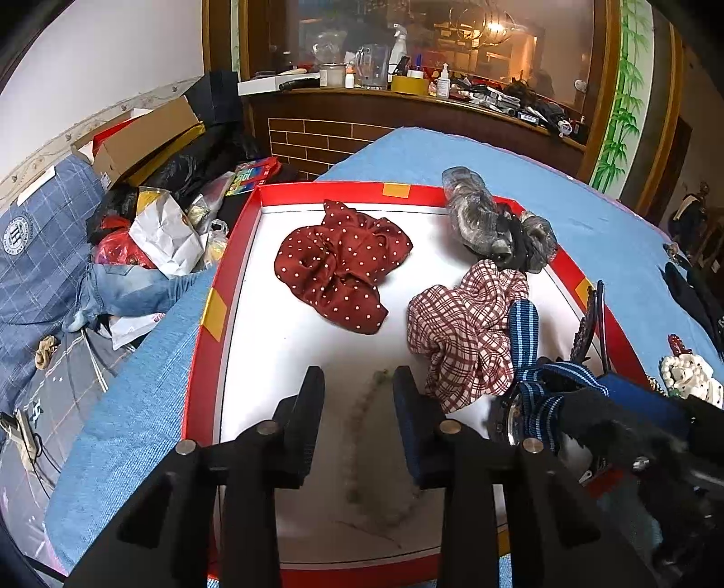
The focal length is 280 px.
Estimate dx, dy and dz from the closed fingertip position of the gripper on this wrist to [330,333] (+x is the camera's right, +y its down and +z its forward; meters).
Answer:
(-0.016, -0.018, 0.022)

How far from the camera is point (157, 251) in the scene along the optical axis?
0.552 meters

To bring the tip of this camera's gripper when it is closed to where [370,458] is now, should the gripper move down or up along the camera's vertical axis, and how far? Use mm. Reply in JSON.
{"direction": "down", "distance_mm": 35}

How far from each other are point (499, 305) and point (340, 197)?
0.169 m

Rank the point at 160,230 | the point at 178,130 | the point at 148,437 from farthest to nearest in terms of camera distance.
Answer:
the point at 178,130 → the point at 160,230 → the point at 148,437

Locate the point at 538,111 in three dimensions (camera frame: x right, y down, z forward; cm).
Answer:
(51.0, -54.8, 52.6)

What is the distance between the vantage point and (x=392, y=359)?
5.65 inches

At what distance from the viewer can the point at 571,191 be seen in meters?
0.401

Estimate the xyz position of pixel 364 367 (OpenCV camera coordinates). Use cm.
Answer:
(0.2, 3.3, 14.0)

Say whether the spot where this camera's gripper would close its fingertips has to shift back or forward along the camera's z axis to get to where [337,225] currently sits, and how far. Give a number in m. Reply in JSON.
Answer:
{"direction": "forward", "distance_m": 0.037}

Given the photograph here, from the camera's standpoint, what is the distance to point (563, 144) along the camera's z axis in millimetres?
522

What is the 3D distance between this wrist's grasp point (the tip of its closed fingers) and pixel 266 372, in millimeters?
48

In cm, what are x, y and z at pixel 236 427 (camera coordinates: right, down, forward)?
(-5.9, 6.0, 11.5)

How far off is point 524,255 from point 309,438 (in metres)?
0.162

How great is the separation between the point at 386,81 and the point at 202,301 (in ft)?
2.675

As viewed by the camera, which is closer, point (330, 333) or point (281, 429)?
point (281, 429)

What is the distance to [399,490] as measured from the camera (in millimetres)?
101

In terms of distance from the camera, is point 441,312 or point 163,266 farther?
point 163,266

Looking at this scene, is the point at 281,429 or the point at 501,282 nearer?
the point at 281,429

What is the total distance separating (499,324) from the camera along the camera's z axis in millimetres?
132

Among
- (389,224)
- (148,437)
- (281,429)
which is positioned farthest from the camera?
(389,224)

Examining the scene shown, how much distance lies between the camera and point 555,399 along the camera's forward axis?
92mm

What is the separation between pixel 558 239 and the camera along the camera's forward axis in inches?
10.24

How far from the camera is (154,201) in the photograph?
52.2 cm

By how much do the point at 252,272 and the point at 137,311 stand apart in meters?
0.609

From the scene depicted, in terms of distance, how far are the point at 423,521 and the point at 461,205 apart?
0.183 m

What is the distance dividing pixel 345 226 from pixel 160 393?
0.150 m
